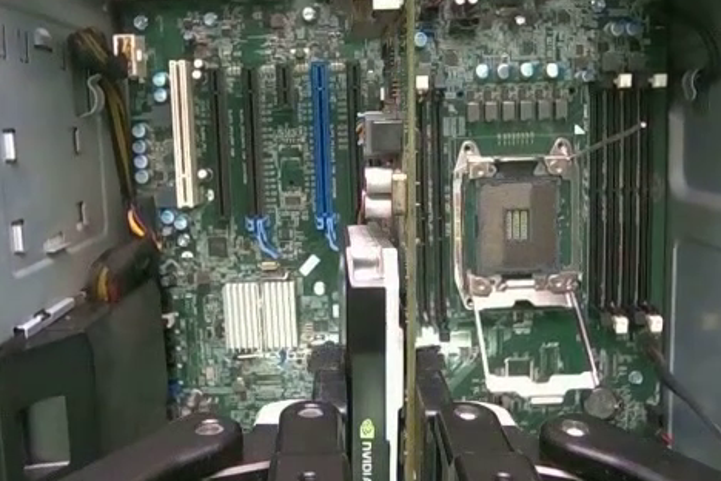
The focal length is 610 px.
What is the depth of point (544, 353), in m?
0.38
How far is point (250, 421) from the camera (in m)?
0.38
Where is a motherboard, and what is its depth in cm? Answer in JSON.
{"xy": [268, 116], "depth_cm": 36.6}
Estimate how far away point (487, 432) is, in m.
0.10
